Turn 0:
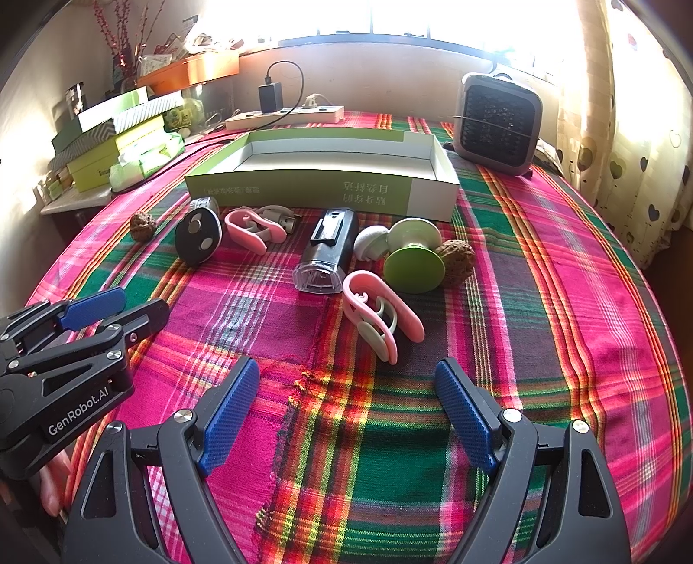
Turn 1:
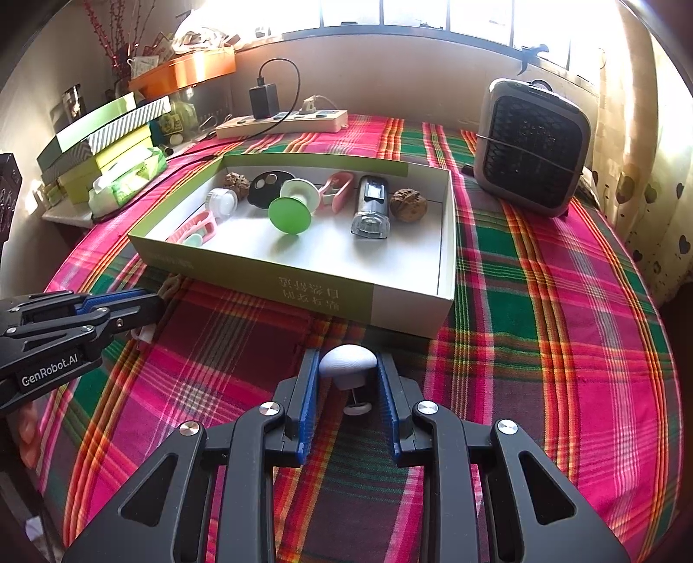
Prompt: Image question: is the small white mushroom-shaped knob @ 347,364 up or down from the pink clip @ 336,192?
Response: down

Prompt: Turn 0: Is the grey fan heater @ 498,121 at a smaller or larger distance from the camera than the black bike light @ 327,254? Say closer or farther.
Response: farther

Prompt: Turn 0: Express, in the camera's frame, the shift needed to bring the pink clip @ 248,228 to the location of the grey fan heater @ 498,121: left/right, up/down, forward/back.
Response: right 26.4 centimetres, up 17.1 centimetres and forward 6.8 centimetres

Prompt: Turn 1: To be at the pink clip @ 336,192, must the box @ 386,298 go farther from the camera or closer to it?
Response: farther

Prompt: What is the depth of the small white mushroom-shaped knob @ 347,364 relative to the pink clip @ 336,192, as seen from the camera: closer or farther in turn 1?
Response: closer

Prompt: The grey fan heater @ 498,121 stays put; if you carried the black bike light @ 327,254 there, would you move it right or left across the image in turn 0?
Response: right

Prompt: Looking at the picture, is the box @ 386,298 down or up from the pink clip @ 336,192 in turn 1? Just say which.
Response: down

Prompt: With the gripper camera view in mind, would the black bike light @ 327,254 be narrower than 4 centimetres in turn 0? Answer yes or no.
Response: yes

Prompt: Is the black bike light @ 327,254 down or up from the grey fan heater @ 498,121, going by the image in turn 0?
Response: down

